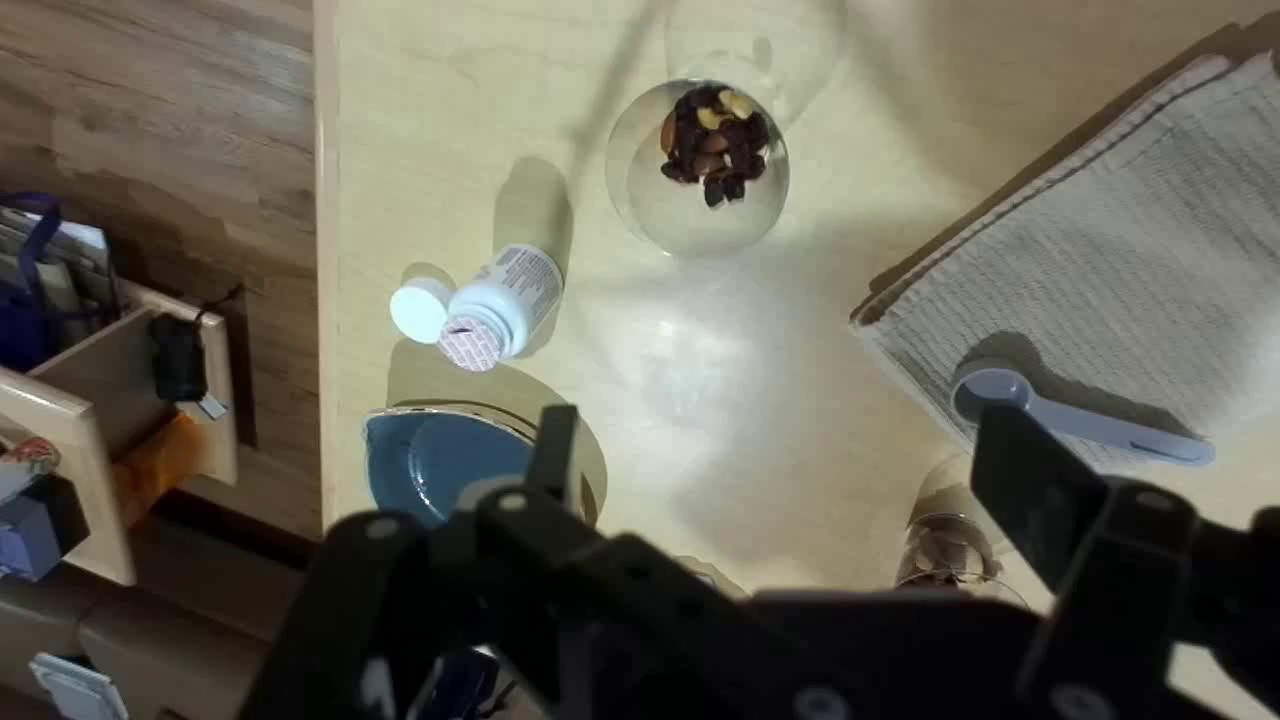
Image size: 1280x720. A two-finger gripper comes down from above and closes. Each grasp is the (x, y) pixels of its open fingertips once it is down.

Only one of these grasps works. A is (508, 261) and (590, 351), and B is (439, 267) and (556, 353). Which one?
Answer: B

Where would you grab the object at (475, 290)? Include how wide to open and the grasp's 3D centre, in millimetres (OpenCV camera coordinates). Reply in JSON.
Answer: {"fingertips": [[449, 274], [542, 352]], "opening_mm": 69, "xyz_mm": [-86, -28, 428]}

